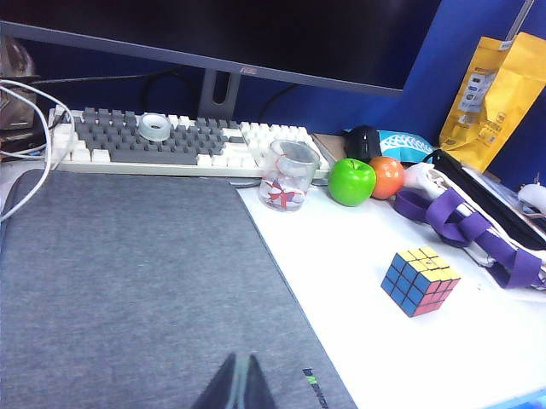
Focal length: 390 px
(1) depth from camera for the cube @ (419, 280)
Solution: About 17.8 inches
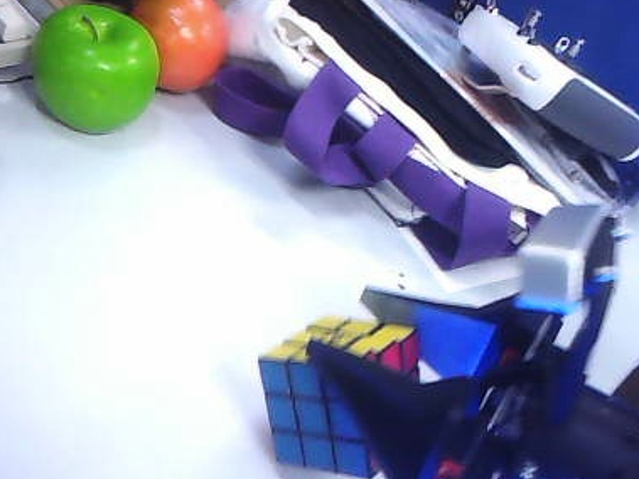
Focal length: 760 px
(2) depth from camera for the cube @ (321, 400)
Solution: About 14.2 inches
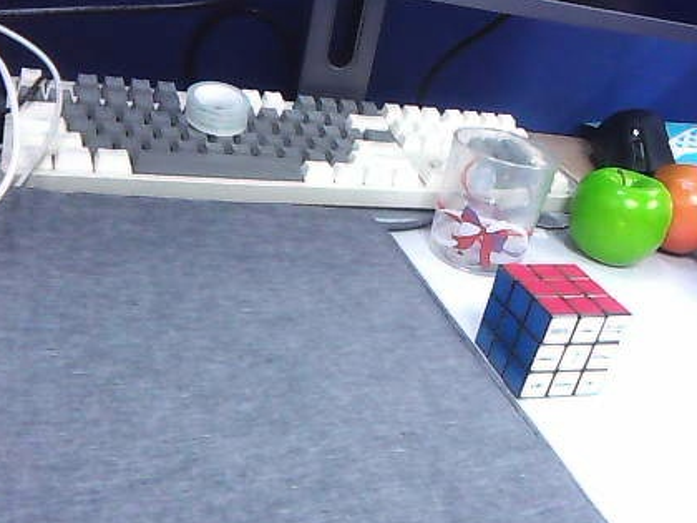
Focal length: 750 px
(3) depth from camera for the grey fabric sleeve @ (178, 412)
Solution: About 12.9 inches
